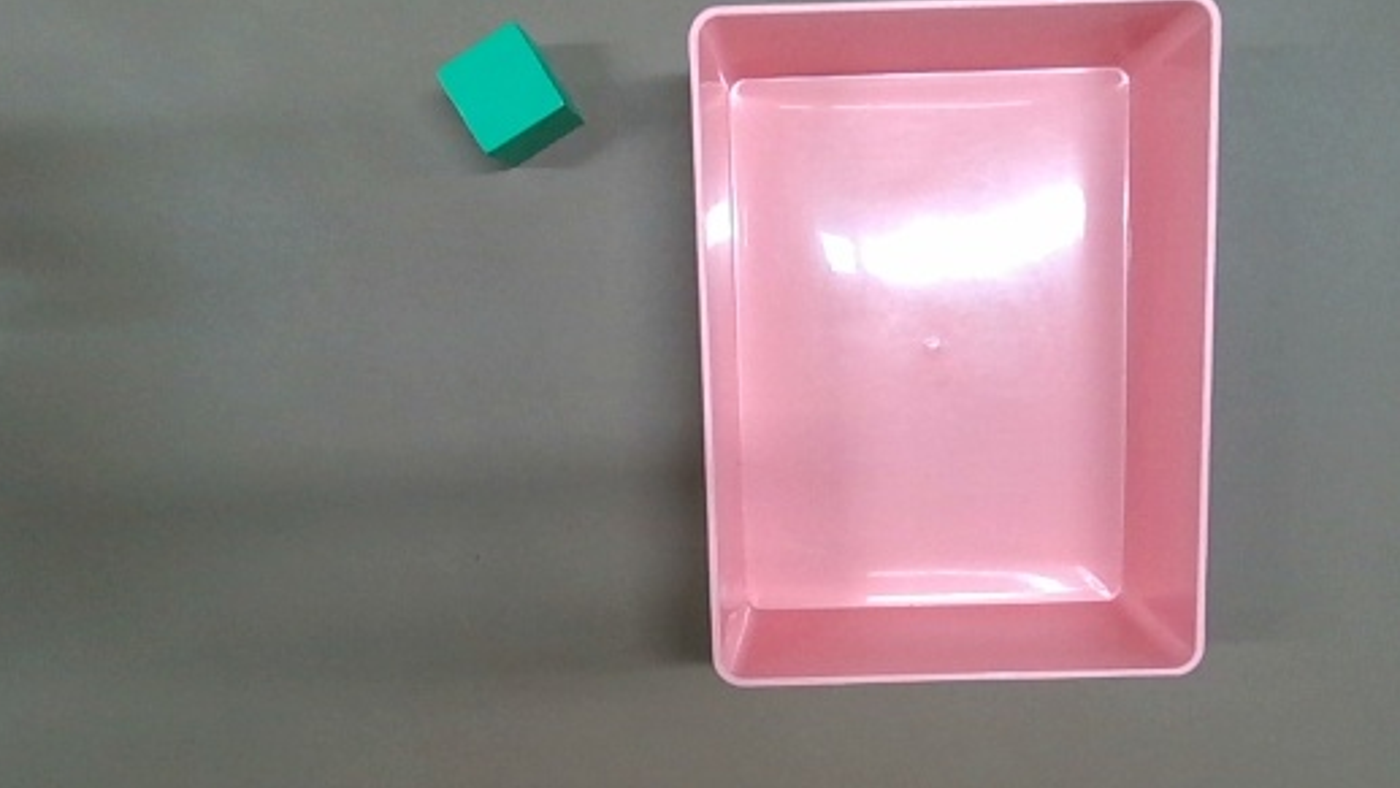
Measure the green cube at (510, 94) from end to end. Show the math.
True span ≈ 5.1 cm
Opposite edges: (465, 124), (549, 70)
Apparent span = √((549 - 465)² + (124 - 70)²) = 100 px
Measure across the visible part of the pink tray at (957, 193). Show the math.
True span ≈ 32.1 cm
Opposite edges: (953, 5), (973, 679)
Apparent span = √((973 - 953)² + (679 - 5)²) = 674 px
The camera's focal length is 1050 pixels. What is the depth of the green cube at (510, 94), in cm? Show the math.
Distance from the camera = focal length · true span / apparent span = 1050 · 5.1 / 100 = 53.5 cm
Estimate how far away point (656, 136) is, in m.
0.57
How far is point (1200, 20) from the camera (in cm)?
46.8
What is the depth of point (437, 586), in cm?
61.6
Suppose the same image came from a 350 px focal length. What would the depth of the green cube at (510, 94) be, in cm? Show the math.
Distance from the camera = focal length · true span / apparent span = 350 · 5.1 / 100 = 17.8 cm
